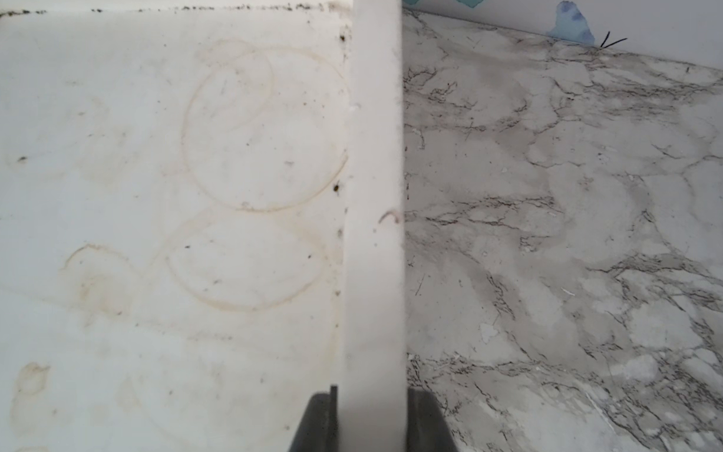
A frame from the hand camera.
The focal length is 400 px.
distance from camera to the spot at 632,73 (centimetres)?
41.2 cm
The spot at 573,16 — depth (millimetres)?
405 mm
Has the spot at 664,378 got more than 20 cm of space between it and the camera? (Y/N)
Y
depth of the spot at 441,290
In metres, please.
0.362 m
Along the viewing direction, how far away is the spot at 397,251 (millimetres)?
93 mm
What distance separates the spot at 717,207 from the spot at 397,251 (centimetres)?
42.4 cm
